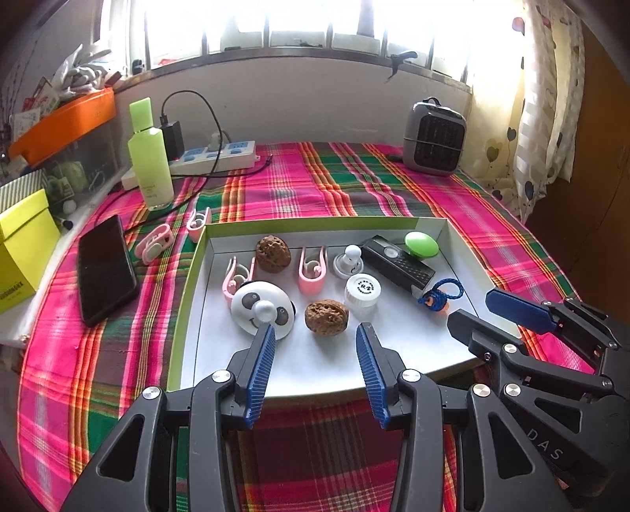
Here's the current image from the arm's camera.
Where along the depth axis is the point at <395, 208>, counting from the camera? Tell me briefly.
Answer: The point at <395, 208> sits 294 millimetres from the camera.
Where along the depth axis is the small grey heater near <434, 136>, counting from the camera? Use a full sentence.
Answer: The small grey heater near <434, 136> sits 337 millimetres from the camera.
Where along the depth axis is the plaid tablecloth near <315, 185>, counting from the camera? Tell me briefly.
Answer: The plaid tablecloth near <315, 185> sits 322 millimetres from the camera.
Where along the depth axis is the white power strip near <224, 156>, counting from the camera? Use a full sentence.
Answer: The white power strip near <224, 156> sits 339 millimetres from the camera.
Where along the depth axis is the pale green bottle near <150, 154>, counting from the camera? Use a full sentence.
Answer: The pale green bottle near <150, 154> sits 224 millimetres from the camera.
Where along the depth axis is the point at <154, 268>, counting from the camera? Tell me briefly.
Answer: The point at <154, 268> sits 205 millimetres from the camera.
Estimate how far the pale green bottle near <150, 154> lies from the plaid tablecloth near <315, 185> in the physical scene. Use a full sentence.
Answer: A string stretched from the plaid tablecloth near <315, 185> to the pale green bottle near <150, 154> would measure 228 millimetres.
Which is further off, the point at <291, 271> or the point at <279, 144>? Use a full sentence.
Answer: Of the two, the point at <291, 271> and the point at <279, 144>, the farther is the point at <279, 144>.
